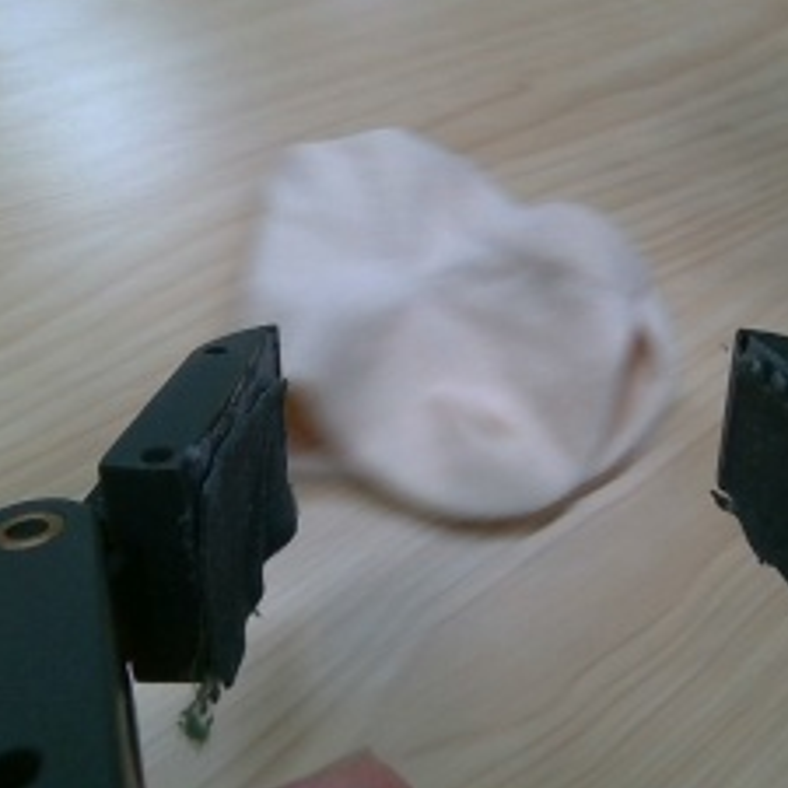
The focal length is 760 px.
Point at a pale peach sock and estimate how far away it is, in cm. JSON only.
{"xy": [460, 327], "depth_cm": 16.5}
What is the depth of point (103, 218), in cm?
18.0
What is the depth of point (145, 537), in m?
0.07
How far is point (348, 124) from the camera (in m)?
0.21
